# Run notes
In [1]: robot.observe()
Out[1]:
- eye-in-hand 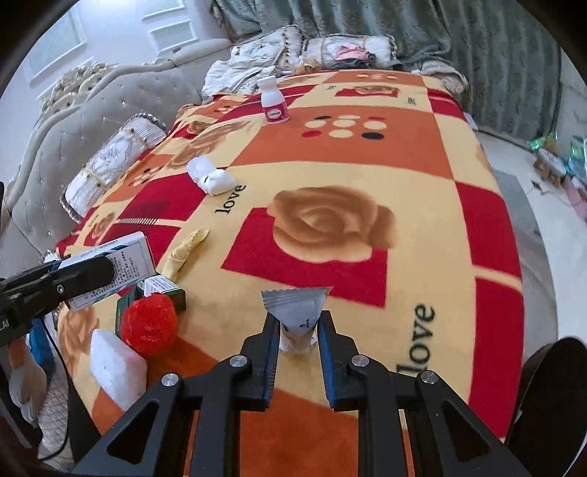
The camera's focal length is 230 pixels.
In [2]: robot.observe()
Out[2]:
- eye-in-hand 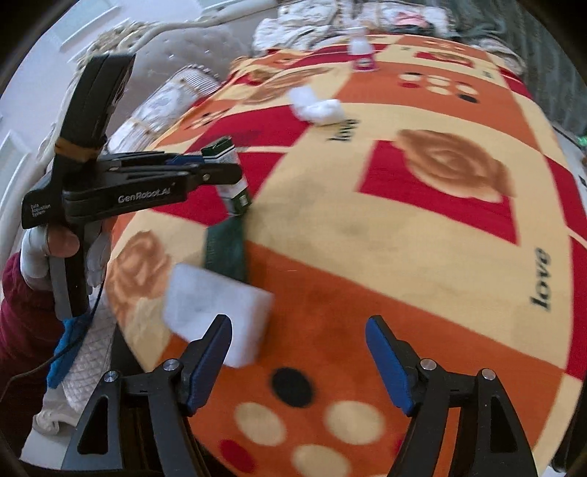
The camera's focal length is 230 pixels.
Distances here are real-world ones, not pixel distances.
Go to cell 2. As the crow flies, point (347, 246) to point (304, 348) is 3.3 inches.
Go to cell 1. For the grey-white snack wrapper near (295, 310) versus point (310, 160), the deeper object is point (310, 160).
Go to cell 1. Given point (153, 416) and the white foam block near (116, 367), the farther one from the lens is the white foam block near (116, 367).
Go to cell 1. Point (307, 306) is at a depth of 4.5 inches.
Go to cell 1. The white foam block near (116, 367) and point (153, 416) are 5.8 inches apart.
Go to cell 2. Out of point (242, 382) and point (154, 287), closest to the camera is point (242, 382).
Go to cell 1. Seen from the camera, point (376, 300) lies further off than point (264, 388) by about 3.7 inches.
